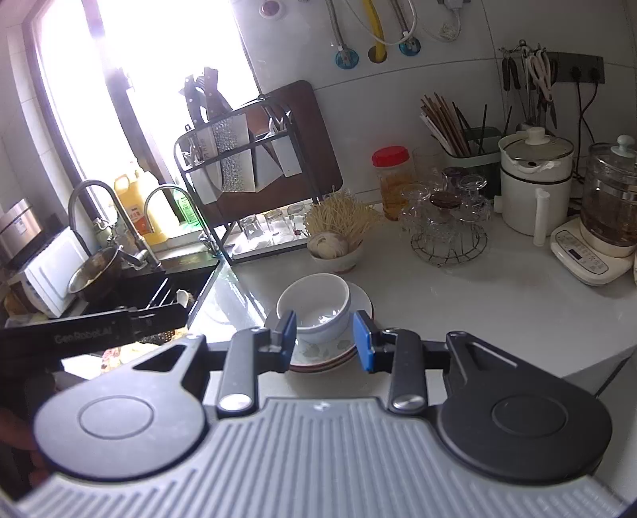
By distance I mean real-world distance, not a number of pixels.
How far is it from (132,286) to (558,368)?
1.31 meters

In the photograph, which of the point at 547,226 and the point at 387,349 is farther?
the point at 547,226

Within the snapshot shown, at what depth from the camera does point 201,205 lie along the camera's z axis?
0.70 metres

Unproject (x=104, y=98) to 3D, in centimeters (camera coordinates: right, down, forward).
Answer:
(-87.7, -59.5, 82.5)

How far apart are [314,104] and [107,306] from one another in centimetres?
112.8

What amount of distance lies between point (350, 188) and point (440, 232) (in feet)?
1.16

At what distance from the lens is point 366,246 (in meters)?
0.68

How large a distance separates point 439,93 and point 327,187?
0.38m

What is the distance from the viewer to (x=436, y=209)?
51.1 centimetres

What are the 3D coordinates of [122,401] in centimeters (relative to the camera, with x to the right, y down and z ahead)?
(-4.5, 3.4, 4.7)

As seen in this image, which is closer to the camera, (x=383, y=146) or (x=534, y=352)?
(x=534, y=352)

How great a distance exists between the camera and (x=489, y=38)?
1.670 ft

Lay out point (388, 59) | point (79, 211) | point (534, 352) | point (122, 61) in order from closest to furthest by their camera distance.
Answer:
point (534, 352) → point (388, 59) → point (122, 61) → point (79, 211)

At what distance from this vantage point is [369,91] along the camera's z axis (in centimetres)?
65.1

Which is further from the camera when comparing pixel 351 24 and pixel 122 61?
pixel 122 61

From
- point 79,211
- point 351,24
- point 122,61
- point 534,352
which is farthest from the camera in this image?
point 79,211

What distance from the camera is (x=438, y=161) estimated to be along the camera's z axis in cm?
66.0

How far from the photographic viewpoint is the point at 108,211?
1143mm

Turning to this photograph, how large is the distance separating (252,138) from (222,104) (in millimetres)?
104

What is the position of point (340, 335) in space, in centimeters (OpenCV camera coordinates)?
(2.8, 13.8, 44.6)

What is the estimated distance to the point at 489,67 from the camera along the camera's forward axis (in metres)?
0.56

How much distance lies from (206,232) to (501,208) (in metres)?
0.80

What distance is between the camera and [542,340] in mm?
341
